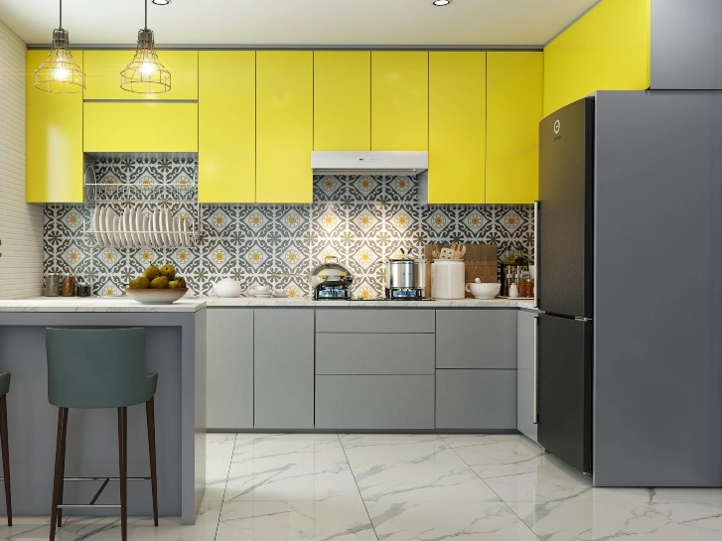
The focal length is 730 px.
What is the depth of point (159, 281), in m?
3.188
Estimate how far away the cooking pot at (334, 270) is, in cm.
483.6
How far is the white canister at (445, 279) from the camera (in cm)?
493.0
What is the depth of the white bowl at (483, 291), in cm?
491.4
